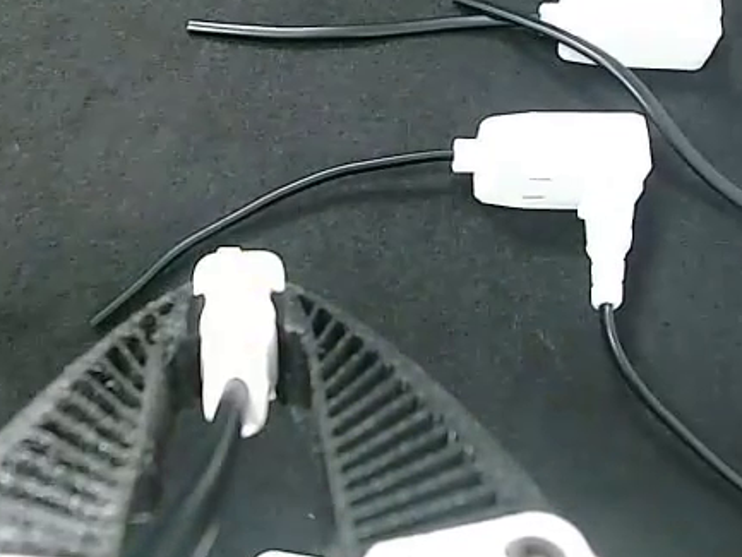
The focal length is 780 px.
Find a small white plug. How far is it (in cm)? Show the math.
Pixel: (235, 331)
Opposite edges: (199, 342), (276, 342)
Apparent size = 276 − 199 = 77 px
Real size ≈ 1.2 cm
Distance = focal length × real size / apparent size = 780 × 1.2 / 77 = 12.2 cm
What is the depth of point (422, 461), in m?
0.091
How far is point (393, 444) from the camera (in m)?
0.094
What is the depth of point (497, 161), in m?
0.240
